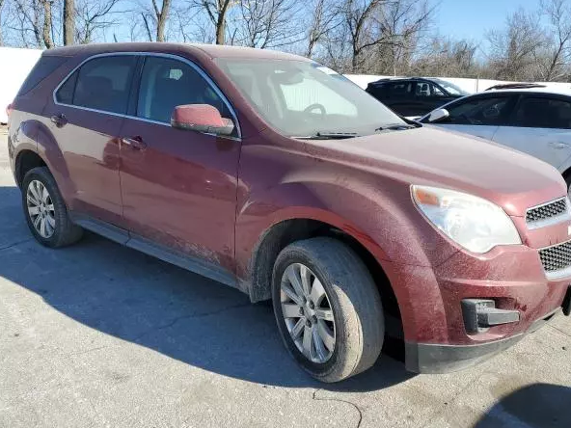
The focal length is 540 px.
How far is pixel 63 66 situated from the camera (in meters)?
4.76

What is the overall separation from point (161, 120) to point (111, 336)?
4.88 feet

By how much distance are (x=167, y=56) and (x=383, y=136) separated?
1.66 m

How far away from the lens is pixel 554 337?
11.4 ft

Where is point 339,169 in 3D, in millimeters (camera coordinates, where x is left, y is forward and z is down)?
(-281, 2786, -231)

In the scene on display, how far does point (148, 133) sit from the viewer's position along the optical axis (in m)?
3.75

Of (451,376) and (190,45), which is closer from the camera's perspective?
(451,376)

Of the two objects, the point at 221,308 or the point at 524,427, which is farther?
the point at 221,308

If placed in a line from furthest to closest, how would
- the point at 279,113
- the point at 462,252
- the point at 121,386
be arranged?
1. the point at 279,113
2. the point at 121,386
3. the point at 462,252

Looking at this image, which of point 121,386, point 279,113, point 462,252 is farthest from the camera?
point 279,113

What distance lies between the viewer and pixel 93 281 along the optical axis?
13.9ft

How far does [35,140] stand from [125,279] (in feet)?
5.21

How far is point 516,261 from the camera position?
2.47 metres

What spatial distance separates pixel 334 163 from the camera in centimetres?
283

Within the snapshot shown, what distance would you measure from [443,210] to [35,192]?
13.0ft

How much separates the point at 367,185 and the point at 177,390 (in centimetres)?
146

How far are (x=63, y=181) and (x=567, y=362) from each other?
13.2ft

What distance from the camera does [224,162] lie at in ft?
10.7

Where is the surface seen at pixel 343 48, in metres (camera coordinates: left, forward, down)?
(-4.15, 38.44, -11.75)

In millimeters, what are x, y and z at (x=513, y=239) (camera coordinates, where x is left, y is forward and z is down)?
(-1060, 2497, 119)

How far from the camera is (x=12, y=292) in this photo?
159 inches

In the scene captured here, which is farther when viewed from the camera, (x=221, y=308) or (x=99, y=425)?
(x=221, y=308)

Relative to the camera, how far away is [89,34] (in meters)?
29.0
